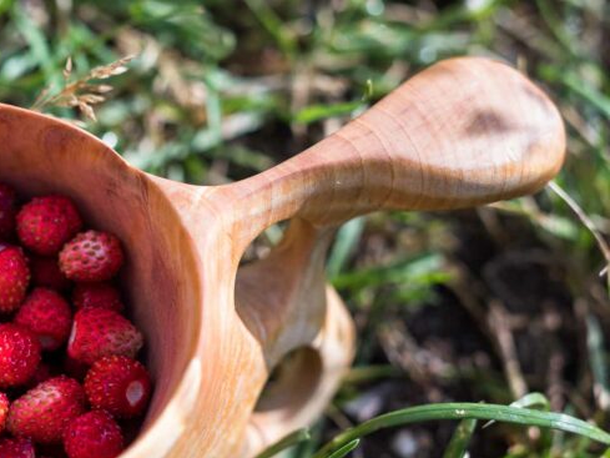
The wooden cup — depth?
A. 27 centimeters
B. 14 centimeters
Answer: A
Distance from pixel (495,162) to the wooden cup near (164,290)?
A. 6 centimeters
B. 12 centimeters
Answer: A
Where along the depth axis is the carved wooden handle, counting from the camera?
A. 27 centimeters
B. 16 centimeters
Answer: A
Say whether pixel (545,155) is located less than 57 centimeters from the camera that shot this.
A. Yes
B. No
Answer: A
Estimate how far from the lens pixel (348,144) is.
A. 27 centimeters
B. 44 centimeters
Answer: A
